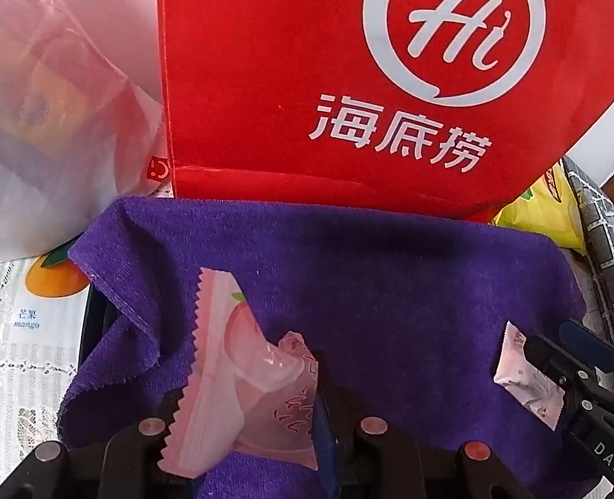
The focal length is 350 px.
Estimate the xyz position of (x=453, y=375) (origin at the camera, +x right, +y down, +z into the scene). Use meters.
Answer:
(0.094, 0.076, 0.195)

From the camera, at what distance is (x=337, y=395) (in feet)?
0.299

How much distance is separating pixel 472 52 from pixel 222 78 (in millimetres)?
104

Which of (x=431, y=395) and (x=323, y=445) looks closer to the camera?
(x=323, y=445)

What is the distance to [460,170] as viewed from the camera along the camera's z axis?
18.0 cm

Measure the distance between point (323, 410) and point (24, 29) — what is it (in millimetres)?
181

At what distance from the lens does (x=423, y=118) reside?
0.489ft

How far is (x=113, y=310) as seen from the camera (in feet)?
0.460

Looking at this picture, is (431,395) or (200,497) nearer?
(200,497)

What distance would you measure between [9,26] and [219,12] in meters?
0.088

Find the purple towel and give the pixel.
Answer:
(379, 287)

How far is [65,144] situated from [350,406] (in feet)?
0.523

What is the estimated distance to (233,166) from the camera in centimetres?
16.9

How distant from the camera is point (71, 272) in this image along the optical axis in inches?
6.58

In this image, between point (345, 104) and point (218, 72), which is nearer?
point (218, 72)

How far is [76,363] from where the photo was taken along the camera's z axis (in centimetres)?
14.4

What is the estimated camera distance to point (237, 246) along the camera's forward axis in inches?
7.46

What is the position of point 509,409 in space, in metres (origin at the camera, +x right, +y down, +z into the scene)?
(0.143, 0.104, 0.191)
